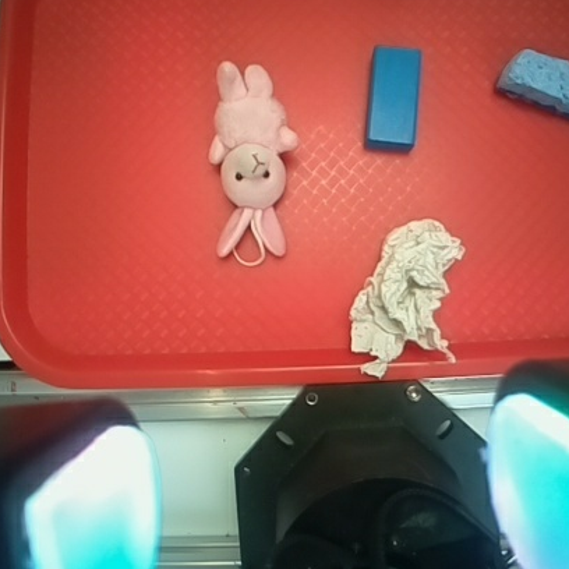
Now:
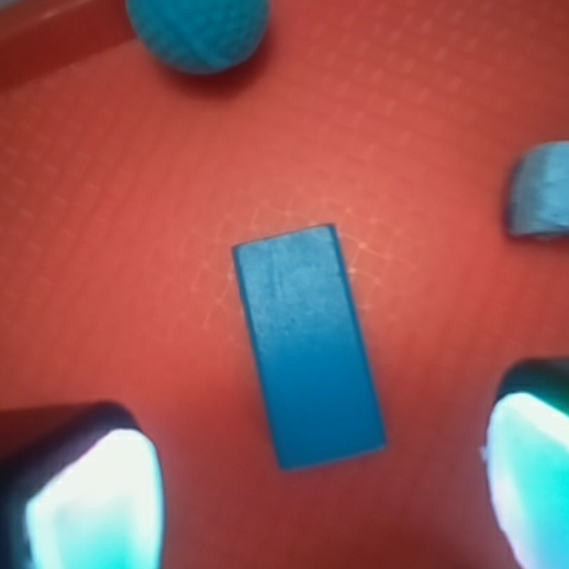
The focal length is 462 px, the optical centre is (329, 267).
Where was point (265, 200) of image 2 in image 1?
[391, 38]
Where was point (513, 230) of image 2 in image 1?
[497, 85]
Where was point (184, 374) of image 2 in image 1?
[331, 98]
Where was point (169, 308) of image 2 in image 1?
[333, 69]
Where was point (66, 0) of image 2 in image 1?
out of view
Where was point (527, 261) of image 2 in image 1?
[500, 105]
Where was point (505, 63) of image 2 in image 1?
[522, 16]
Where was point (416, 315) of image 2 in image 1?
[441, 109]
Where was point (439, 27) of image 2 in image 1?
out of view
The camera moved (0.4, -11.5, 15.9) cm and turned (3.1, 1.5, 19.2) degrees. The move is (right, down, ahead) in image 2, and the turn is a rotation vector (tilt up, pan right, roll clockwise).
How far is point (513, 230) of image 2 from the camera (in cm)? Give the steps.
Same point in image 1: (497, 85)
Lens distortion: small
Corrected for the turn = (497, 85) rotated by (-3.1, -1.5, -19.2) degrees = (417, 73)
Parallax in y = 73 - 230 = -157 px
Pixels from centre = 73 - 267 = -194 px
Depth = (focal length * move down - pixels from centre * move ahead) / parallax = (462 * (-11.5) - (-194) * 15.9) / (-157) = (-5313 - (-3084.6)) / (-157) = -2228.4 / (-157) = 14.2 cm
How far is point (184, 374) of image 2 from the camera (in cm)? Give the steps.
Same point in image 1: (331, 98)
Lens distortion: small
Corrected for the turn = (331, 98) rotated by (-3.1, -1.5, -19.2) degrees = (268, 136)
Parallax in y = 136 - 374 = -238 px
Pixels from centre = 136 - 267 = -131 px
Depth = (focal length * move down - pixels from centre * move ahead) / parallax = (462 * (-11.5) - (-131) * 15.9) / (-238) = (-5313 - (-2082.9)) / (-238) = -3230.1 / (-238) = 13.6 cm
